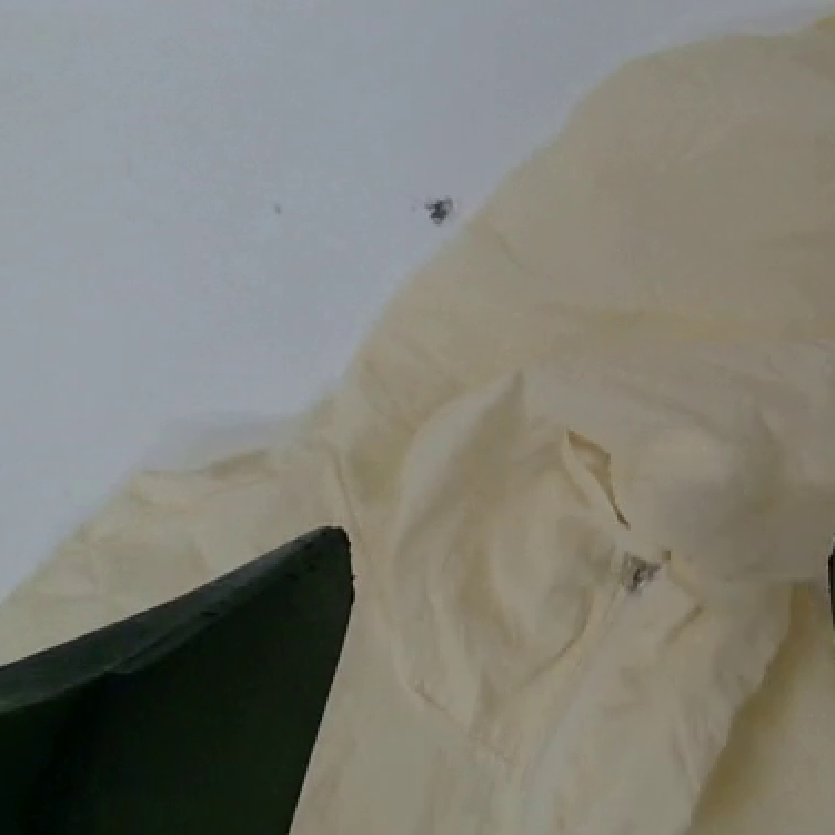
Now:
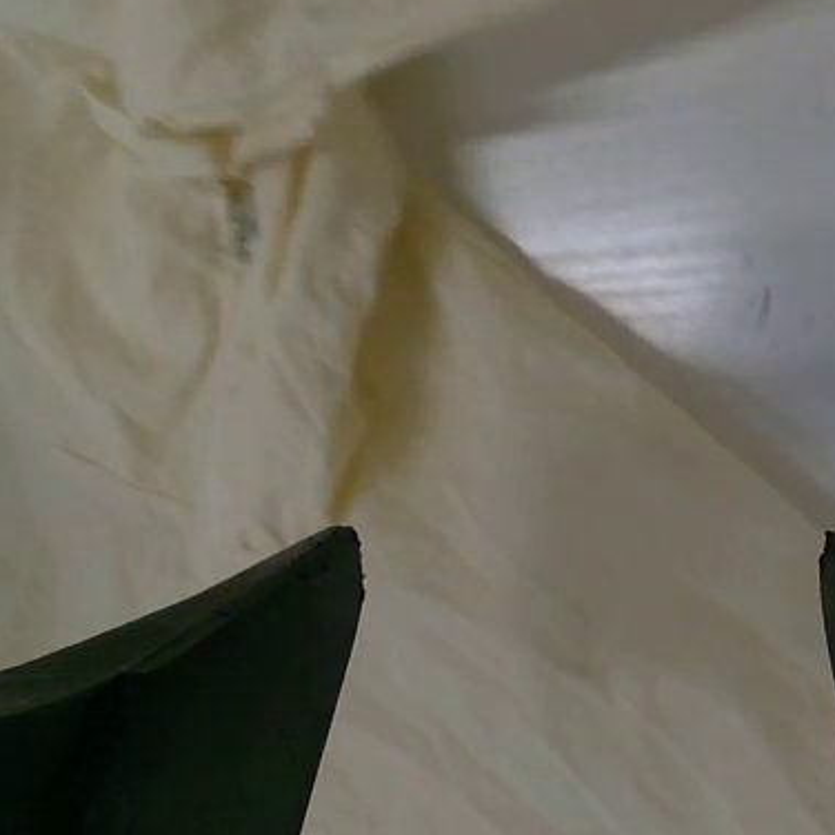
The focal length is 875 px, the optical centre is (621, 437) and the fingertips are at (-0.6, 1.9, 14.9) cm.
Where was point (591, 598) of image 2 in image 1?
out of view
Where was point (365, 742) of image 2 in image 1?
out of view
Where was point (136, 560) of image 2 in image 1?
[447, 796]
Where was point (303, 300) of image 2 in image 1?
[711, 683]
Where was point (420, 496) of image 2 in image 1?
out of view
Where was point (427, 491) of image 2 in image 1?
out of view
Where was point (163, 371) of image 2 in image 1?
[528, 651]
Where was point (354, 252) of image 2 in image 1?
[757, 651]
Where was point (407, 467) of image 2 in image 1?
[735, 822]
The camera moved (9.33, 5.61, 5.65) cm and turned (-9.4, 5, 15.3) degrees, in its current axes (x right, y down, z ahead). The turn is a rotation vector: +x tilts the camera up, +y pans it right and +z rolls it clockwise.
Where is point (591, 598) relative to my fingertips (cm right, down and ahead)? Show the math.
In image 1: out of view, so can't triangulate
Depth by eye ≈ 23.1 cm
Right of the camera = (x − centre x) × depth ÷ focal length = (591 − 621) × 23.1 ÷ 875 = -0.8 cm
Down from the camera = (y − centre y) × depth ÷ focal length = (598 − 437) × 23.1 ÷ 875 = 4.3 cm
From the fingertips = (right, down, depth) − fingertips = (-0.8, 4.3, 23.1) − (-0.6, 1.9, 14.9) = (-0.2, 2.4, 8.2) cm
Between the fingers? no
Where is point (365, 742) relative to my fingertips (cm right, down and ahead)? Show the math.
In image 1: out of view, so can't triangulate
Depth by eye ≈ 26.0 cm
Right of the camera = (x − centre x) × depth ÷ focal length = (365 − 621) × 26.0 ÷ 875 = -7.6 cm
Down from the camera = (y − centre y) × depth ÷ focal length = (742 − 437) × 26.0 ÷ 875 = 9.1 cm
From the fingertips = (right, down, depth) − fingertips = (-7.6, 9.1, 26.0) − (-0.6, 1.9, 14.9) = (-7.0, 7.2, 11.1) cm
Between the fingers? no
